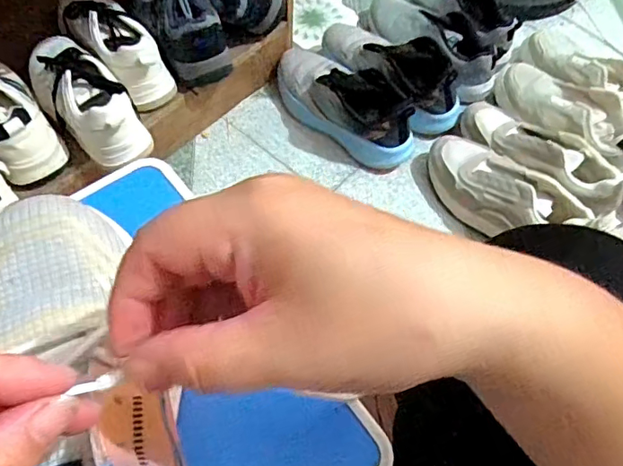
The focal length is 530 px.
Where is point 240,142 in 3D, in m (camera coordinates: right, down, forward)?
(-0.123, -0.157, 0.916)

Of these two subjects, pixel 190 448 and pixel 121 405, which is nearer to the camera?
pixel 121 405

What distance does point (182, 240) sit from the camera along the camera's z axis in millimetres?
153

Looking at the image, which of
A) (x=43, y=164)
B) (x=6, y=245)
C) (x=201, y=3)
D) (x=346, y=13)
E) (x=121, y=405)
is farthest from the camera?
(x=346, y=13)

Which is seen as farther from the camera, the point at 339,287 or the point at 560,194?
the point at 560,194

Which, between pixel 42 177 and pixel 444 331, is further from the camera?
pixel 42 177

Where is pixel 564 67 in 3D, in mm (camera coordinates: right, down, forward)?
(449, -294, 942)

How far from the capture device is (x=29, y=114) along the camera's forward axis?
67.8cm

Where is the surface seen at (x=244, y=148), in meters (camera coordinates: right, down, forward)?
(-0.115, -0.146, 0.911)

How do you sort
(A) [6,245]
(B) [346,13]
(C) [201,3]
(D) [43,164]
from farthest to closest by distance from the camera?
1. (B) [346,13]
2. (C) [201,3]
3. (D) [43,164]
4. (A) [6,245]

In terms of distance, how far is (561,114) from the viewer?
2.831ft

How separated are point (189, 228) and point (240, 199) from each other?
0.017 m

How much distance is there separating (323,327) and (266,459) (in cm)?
15.2

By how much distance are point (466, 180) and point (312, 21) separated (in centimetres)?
48.1

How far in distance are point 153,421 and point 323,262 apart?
113mm

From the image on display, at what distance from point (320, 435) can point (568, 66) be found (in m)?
0.898

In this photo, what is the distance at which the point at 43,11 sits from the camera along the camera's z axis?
99.8 centimetres

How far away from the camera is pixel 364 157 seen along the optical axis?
895mm

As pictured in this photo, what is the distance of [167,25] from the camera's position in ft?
2.502

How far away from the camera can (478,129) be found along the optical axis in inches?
34.02

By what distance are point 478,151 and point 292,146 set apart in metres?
0.310

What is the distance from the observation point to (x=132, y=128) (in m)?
0.709

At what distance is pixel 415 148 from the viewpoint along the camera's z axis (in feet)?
2.946
